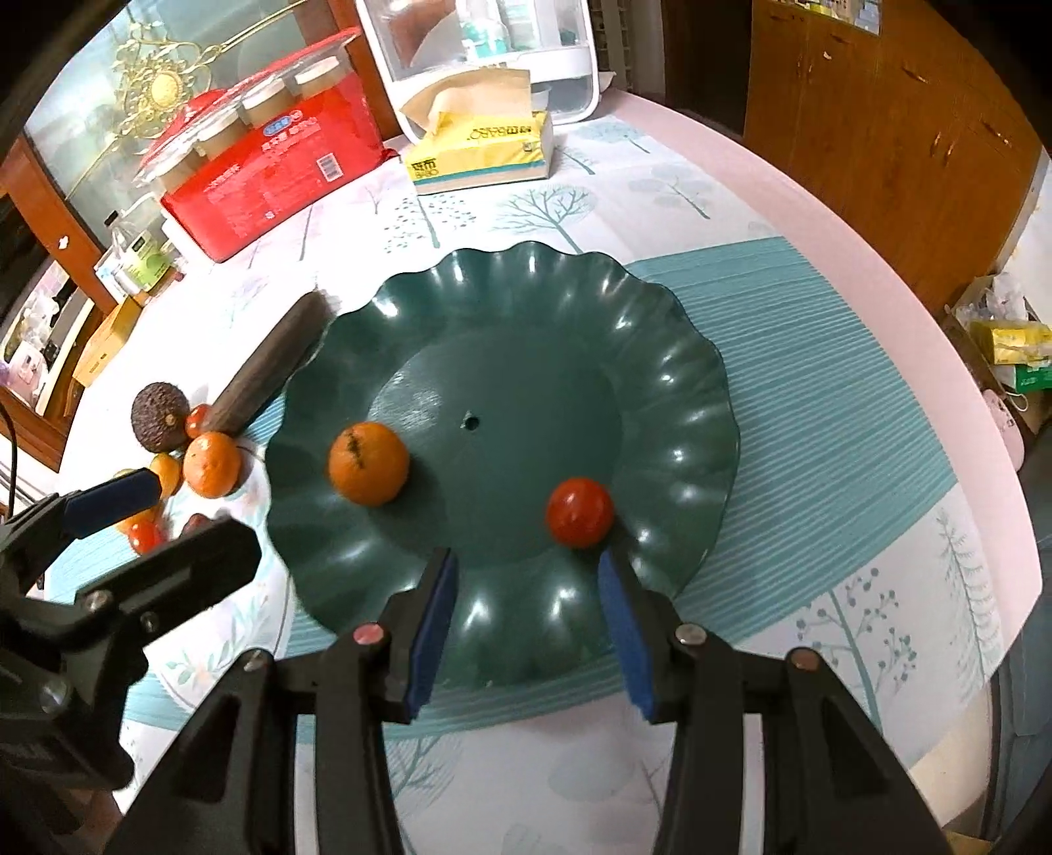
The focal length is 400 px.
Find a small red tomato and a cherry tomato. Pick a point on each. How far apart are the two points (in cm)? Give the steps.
Small red tomato: pixel (578, 515), depth ≈ 15.1 cm
Cherry tomato: pixel (198, 414), depth ≈ 22.9 cm
Difference across the image ≈ 27.5 cm
Depth difference = 22.9 - 15.1 = 7.8 cm
Distance = √(difference across the image² + depth difference²) = √(27.5² + 7.8²) = 28.6 cm
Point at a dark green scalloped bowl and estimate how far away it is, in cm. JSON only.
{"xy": [520, 369], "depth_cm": 21.0}
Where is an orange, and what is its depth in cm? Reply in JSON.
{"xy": [367, 455], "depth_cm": 16.6}
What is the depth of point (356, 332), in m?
0.23
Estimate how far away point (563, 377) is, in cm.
20.3
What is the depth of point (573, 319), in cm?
21.7
